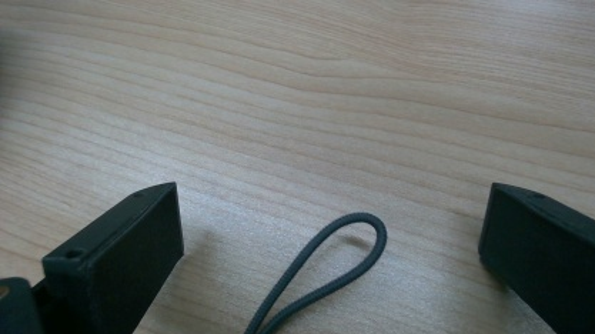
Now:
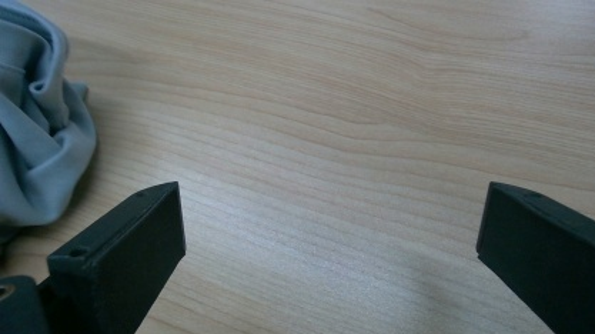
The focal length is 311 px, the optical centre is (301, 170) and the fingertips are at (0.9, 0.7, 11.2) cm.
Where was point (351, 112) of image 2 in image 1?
[311, 46]
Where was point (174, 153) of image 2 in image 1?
[91, 94]
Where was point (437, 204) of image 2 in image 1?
[409, 149]
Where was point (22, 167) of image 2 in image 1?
out of view
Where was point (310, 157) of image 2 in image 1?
[259, 97]
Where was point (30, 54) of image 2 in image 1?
out of view
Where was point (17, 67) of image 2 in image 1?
out of view
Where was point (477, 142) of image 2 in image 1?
[456, 79]
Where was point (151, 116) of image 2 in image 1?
[65, 52]
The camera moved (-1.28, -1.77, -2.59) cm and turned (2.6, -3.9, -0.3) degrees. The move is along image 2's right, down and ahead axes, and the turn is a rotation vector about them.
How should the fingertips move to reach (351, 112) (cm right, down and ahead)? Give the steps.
In image 1: (311, 46)
Lens distortion: small
With the camera's turn undone = (311, 46) rotated by (-2.6, 3.9, 0.3) degrees = (333, 62)
Parallax in y = 62 - 112 = -50 px
Pixels from centre = 62 - 170 = -108 px
Depth = (focal length * move down - pixels from centre * move ahead) / parallax = (311 * (-1.77) - (-108) * (-2.59)) / (-50) = (-550.47 - 279.72) / (-50) = -830.19 / (-50) = 16.6 cm
Right of the camera = (x - centre x) * depth / focal length = (351 - 301) * 16.6 / 311 = 2.7 cm
Down from the camera = (y - centre y) * depth / focal length = (112 - 170) * 16.6 / 311 = -3.1 cm
From the fingertips = (right, down, depth) - fingertips = (2.7, -3.1, 16.6) - (0.9, 0.7, 11.2) = (1.8, -3.8, 5.4) cm
Between the fingers? no
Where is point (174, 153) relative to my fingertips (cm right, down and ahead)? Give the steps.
In image 1: (91, 94)
Lens distortion: small
With the camera's turn undone = (91, 94) rotated by (-2.6, 3.9, 0.3) degrees = (123, 111)
Parallax in x = 123 - 174 = -51 px
Pixels from centre = 123 - 301 = -178 px
Depth = (focal length * move right - pixels from centre * move ahead) / parallax = (311 * (-1.28) - (-178) * (-2.59)) / (-51) = (-398.08 - 461.02) / (-51) = -859.1 / (-51) = 16.8 cm
Right of the camera = (x - centre x) * depth / focal length = (174 - 301) * 16.8 / 311 = -6.9 cm
Down from the camera = (y - centre y) * depth / focal length = (153 - 170) * 16.8 / 311 = -0.9 cm
From the fingertips = (right, down, depth) - fingertips = (-6.9, -0.9, 16.8) - (0.9, 0.7, 11.2) = (-7.8, -1.6, 5.6) cm
Between the fingers? no
